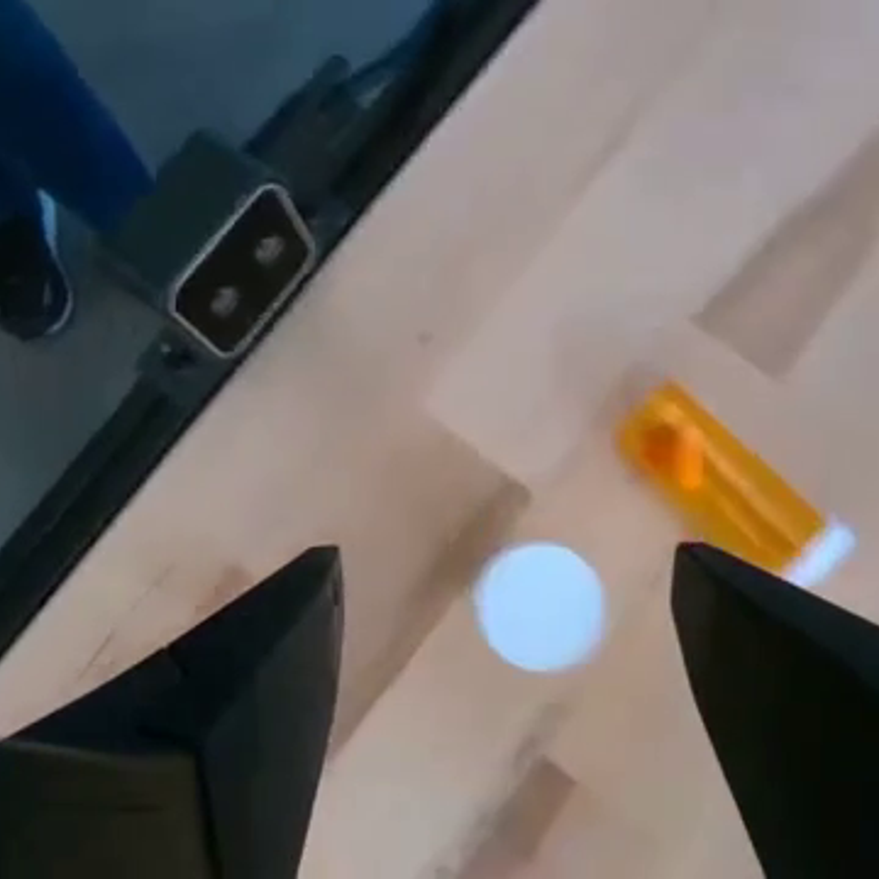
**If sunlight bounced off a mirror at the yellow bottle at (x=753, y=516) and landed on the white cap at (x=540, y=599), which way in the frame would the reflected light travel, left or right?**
Left

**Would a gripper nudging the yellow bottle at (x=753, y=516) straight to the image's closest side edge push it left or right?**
Right

